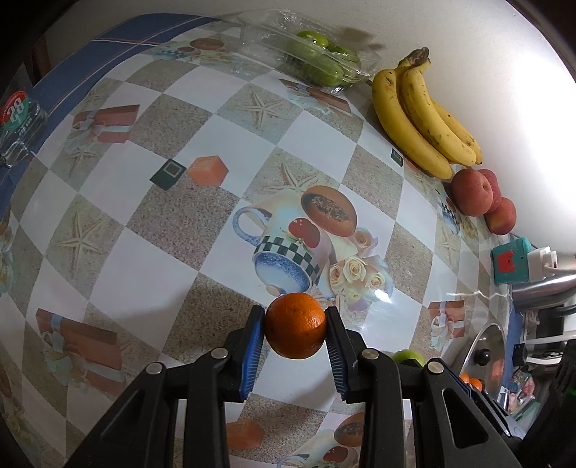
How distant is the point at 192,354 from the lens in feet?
0.407

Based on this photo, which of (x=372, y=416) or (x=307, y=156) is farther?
(x=307, y=156)

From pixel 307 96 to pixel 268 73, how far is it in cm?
5.9

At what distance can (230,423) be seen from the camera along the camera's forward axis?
0.391 feet

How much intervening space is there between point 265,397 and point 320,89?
32.5cm

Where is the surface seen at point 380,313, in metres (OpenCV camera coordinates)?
(0.078, 0.052, 0.177)

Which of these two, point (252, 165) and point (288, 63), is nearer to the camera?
point (252, 165)

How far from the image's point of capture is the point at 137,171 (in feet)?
0.439

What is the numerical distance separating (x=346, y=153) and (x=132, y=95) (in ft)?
0.767

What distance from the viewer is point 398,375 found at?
6.0cm

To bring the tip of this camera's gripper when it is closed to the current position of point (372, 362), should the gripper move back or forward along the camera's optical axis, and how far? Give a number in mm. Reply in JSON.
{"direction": "back", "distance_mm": 62}

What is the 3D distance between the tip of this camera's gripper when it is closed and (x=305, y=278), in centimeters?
3.7

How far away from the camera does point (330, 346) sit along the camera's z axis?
96mm

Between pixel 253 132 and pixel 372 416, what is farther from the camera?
pixel 253 132

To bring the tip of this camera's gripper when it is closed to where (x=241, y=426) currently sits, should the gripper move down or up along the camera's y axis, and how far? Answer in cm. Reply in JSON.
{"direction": "down", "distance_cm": 9.0}

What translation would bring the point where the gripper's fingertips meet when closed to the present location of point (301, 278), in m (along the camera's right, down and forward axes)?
(0.007, -0.017, 0.030)

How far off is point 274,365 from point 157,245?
0.377ft

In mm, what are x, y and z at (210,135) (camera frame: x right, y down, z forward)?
(-68, -99, 158)

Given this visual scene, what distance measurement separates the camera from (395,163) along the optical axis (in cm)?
22.3

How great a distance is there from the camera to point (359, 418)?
15.0 cm

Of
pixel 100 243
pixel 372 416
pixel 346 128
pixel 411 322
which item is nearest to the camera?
pixel 372 416

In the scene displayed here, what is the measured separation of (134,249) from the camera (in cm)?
12.5

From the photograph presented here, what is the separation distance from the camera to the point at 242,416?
12.4 cm

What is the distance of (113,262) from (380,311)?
8.47 inches

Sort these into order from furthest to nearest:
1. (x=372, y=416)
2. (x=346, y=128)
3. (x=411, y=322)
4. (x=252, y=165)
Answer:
(x=346, y=128) > (x=411, y=322) > (x=252, y=165) > (x=372, y=416)

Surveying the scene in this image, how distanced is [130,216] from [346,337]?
15.8 cm

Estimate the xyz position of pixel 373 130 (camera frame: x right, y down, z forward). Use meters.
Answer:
(0.099, -0.150, 0.227)
